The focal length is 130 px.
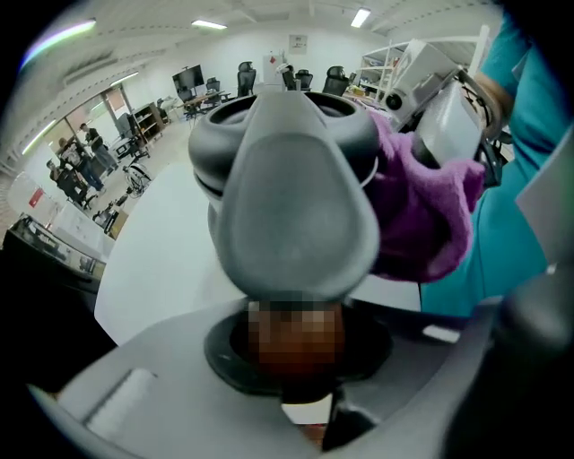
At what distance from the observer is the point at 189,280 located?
0.219 metres

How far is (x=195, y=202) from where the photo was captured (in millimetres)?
314

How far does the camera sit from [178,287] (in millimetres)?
209

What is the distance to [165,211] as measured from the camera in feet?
0.975

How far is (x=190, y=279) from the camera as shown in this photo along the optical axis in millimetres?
220

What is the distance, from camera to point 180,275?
0.221 metres

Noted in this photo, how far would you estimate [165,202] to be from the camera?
31.2 centimetres

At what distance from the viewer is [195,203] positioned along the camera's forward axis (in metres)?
0.311

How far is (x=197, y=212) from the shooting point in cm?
29.7
